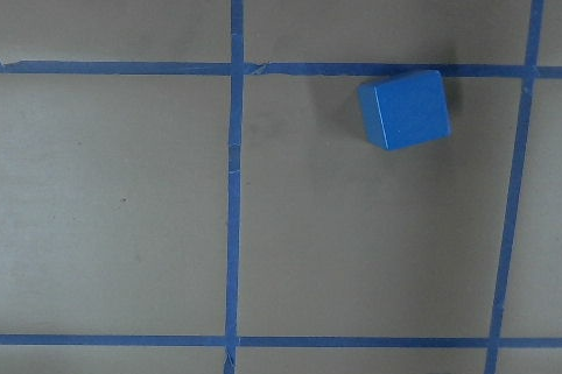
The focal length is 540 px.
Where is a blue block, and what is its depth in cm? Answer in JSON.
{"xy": [404, 107], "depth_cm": 39.5}
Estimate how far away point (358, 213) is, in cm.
46.5
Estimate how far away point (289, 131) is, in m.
0.450
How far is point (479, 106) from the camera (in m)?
0.446
